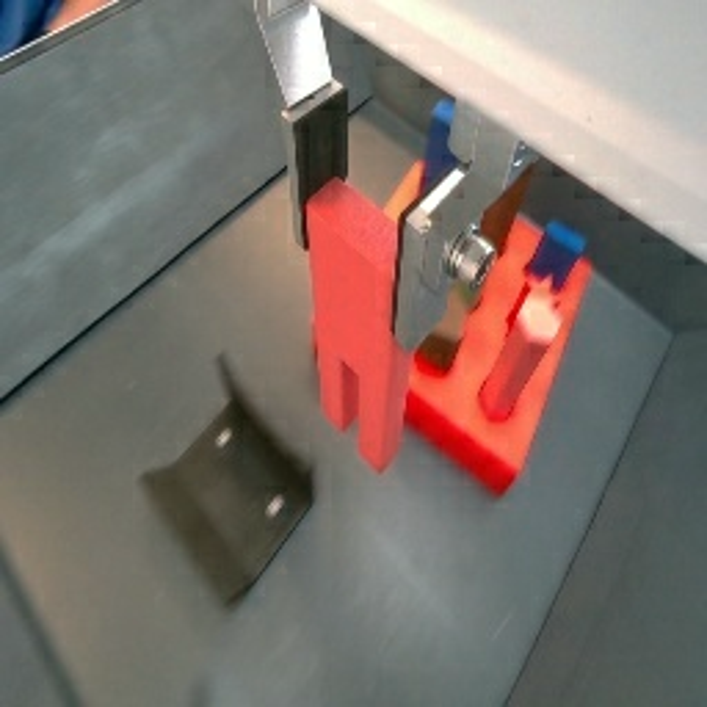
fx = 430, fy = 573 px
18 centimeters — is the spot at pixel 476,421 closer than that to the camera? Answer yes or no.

no

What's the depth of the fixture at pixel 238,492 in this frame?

41.4 centimeters

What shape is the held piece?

A rectangular block with a slot at one end

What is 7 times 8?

56

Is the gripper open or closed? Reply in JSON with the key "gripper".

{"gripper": "closed"}

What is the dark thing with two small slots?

A bent bracket or fixture

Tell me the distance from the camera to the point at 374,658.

36.8 centimeters

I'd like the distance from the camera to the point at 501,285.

47.3 centimeters

